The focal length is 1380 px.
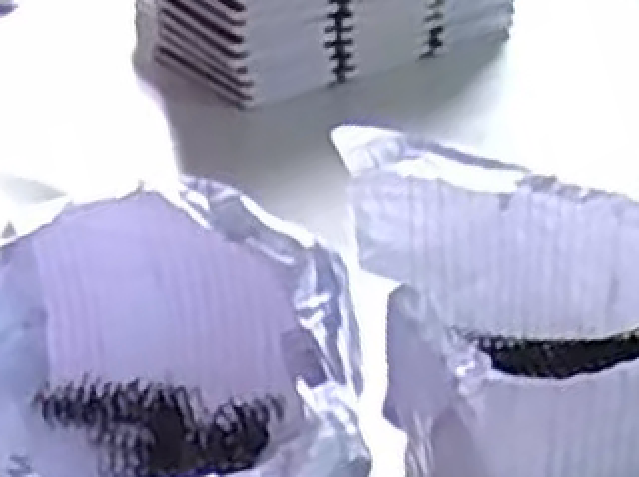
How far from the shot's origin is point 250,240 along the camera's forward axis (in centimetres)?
65.5

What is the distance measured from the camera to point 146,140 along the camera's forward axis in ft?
3.39

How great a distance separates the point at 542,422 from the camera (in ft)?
1.84

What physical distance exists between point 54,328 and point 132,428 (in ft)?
0.24

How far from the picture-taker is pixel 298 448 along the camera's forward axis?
565 mm

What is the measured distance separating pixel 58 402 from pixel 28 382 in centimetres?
1.9

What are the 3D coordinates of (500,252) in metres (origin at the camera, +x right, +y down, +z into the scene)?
(0.092, 0.007, 0.710)

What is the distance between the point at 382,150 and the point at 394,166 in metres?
0.01

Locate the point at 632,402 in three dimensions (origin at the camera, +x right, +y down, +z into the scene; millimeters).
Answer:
(127, 67, 564)

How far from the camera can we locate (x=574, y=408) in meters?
0.56

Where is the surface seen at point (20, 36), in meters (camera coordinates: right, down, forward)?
(-0.258, -0.174, 1.195)

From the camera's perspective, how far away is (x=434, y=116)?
3.703ft

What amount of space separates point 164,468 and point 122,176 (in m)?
0.35

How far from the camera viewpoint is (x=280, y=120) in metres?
1.11

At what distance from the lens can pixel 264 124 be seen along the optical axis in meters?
1.10

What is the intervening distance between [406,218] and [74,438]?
0.660ft

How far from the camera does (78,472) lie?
0.65m

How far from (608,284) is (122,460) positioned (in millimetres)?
265
